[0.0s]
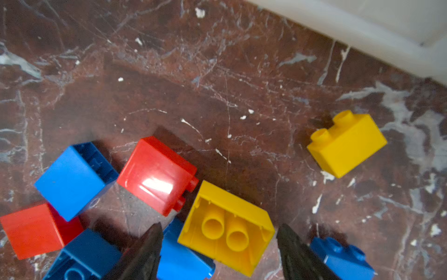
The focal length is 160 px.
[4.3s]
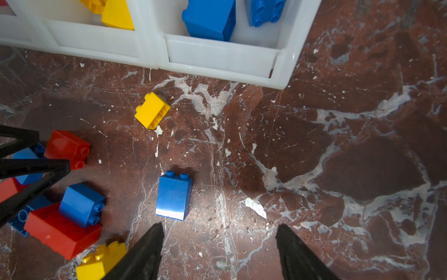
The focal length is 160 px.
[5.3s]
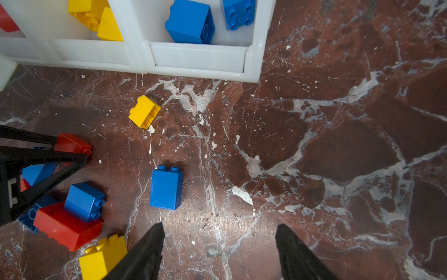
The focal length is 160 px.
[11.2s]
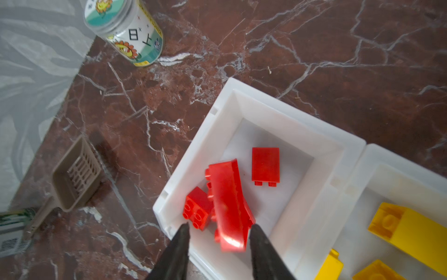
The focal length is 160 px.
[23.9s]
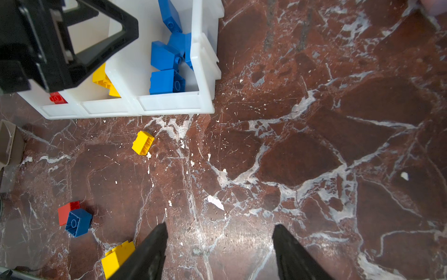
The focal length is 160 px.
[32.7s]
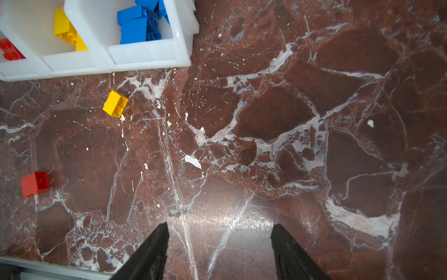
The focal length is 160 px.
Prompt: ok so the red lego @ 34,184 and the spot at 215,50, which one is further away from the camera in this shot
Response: the red lego @ 34,184

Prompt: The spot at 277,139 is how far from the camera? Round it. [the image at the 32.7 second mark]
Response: approximately 0.19 m

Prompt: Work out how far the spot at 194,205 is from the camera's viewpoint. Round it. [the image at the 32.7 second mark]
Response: approximately 0.21 m

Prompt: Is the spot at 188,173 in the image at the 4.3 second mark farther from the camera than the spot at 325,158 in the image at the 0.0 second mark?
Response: yep

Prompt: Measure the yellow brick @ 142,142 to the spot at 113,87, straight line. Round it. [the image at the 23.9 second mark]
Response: approximately 0.10 m

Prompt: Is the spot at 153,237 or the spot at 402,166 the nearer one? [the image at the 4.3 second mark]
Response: the spot at 153,237

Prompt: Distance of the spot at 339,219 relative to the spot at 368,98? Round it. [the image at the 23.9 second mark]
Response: approximately 0.13 m

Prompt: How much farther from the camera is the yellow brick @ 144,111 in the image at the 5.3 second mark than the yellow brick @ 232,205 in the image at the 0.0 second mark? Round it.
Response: 0.09 m

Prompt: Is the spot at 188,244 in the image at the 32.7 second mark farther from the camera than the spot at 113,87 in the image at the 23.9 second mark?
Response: nope

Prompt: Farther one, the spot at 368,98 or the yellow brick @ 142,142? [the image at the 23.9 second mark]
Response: the yellow brick @ 142,142

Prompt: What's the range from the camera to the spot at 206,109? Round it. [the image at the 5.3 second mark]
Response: approximately 0.19 m

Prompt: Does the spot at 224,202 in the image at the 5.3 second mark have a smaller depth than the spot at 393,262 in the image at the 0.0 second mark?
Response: nope

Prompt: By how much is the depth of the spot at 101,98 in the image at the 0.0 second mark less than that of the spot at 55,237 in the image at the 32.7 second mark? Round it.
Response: 0.16 m

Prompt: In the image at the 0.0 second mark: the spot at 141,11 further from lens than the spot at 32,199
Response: nope

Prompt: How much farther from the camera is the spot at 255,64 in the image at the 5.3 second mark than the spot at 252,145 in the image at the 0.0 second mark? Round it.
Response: 0.03 m

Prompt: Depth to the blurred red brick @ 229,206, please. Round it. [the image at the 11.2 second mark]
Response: approximately 0.15 m

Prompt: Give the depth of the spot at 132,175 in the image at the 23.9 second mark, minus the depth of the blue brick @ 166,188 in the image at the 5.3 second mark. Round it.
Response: 0.09 m

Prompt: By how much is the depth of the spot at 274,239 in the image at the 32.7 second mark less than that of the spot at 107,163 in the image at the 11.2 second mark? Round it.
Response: 0.19 m

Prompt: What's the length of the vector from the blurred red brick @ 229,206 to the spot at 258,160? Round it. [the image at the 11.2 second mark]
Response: approximately 0.06 m

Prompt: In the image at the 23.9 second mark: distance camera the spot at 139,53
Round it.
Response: approximately 0.22 m

